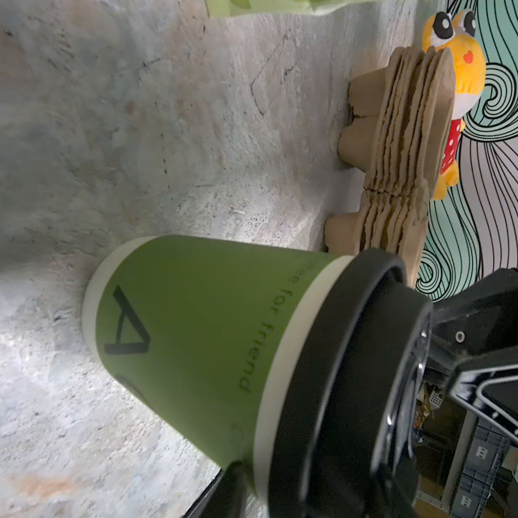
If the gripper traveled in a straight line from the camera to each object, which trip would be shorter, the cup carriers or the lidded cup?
the lidded cup
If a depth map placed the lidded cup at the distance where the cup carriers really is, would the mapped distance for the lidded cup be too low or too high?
too high
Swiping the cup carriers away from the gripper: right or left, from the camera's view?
right
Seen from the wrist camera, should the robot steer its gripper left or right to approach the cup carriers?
right
